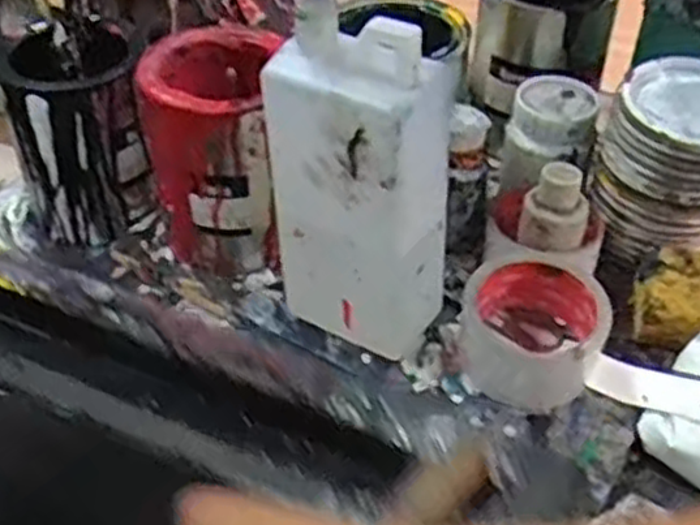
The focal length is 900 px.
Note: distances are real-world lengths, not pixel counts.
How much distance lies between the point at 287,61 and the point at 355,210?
0.093 meters

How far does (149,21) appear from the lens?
2056 mm

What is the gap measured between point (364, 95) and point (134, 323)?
184mm

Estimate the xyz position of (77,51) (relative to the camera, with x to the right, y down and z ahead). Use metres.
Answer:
(-0.203, -0.157, 0.673)

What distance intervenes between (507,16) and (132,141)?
0.301 meters

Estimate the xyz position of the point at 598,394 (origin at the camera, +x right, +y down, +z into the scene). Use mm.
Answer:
(161, 85, 579)

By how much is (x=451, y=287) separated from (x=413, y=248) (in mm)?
109

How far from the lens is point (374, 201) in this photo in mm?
515

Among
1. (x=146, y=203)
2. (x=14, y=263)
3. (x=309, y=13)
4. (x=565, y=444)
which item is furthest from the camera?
(x=146, y=203)

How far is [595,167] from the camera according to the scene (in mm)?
648

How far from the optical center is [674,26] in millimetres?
661

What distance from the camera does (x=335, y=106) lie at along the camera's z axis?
0.495 meters

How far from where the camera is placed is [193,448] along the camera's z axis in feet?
1.554

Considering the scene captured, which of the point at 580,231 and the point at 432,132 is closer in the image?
the point at 432,132

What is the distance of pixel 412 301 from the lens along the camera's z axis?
56.9 centimetres

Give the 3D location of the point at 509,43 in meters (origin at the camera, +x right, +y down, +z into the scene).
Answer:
(0.125, -0.172, 0.708)

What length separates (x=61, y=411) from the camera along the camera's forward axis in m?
0.518

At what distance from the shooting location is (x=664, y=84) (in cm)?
63.1

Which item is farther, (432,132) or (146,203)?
(146,203)

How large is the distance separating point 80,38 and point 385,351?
1.075ft

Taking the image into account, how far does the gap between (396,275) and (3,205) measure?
377 millimetres

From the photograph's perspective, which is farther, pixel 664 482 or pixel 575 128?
pixel 575 128

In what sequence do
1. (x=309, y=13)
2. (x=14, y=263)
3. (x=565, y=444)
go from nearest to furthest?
(x=309, y=13)
(x=565, y=444)
(x=14, y=263)
